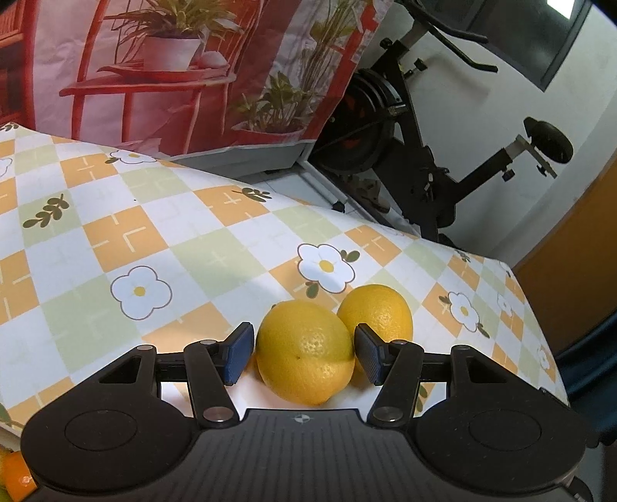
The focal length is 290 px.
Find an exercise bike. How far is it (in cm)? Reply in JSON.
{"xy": [356, 141], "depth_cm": 114.9}
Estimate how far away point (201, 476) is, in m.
0.039
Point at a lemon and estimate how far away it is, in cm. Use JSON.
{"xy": [303, 346], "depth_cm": 13.3}
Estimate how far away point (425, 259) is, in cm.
33.7
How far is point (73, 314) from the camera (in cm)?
13.8
